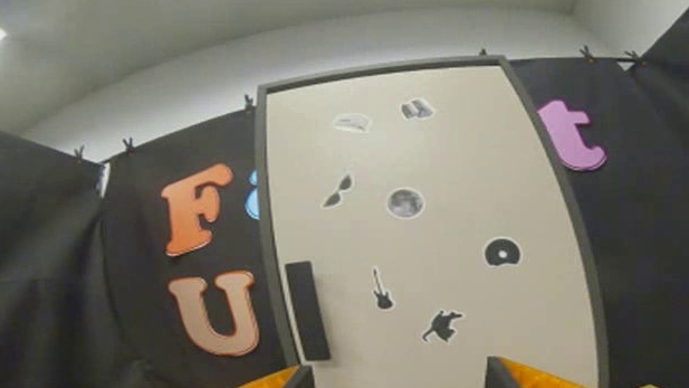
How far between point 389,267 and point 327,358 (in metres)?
0.146

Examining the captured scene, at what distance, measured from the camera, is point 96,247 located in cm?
118.1

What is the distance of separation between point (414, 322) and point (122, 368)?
1122mm

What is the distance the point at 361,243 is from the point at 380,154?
0.454ft

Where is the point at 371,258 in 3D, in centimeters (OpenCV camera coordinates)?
(3.2, 8.9, 43.4)

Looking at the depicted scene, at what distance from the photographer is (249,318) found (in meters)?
0.922

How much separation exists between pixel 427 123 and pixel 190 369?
1.025 metres

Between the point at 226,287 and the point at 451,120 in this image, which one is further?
the point at 226,287

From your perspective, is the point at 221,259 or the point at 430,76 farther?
the point at 221,259

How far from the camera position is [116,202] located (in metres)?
1.283

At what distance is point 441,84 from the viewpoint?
0.514 meters

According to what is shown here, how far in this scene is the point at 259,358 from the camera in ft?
2.896

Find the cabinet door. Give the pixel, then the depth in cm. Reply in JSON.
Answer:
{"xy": [443, 296], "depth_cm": 39.9}

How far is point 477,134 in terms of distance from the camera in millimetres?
470

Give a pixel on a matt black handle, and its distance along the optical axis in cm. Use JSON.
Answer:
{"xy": [308, 312], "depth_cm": 40.7}

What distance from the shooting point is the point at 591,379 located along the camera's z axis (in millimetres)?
309

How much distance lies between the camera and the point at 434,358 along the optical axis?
14.76 inches

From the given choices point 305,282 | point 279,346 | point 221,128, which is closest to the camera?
point 305,282

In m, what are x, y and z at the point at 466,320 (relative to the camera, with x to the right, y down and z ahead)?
(0.139, 0.166, 0.382)
